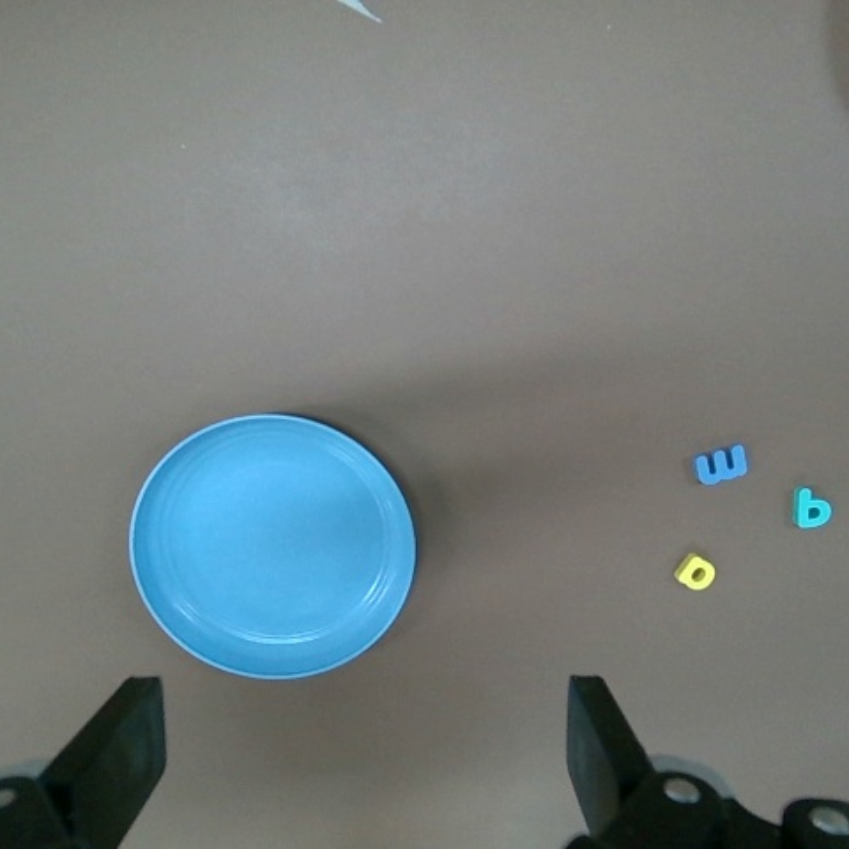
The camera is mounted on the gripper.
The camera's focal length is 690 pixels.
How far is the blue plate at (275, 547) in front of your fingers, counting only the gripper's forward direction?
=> Around 13.0 inches.
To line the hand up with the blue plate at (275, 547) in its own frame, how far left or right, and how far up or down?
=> Left 3.5 inches and down 2.0 inches.
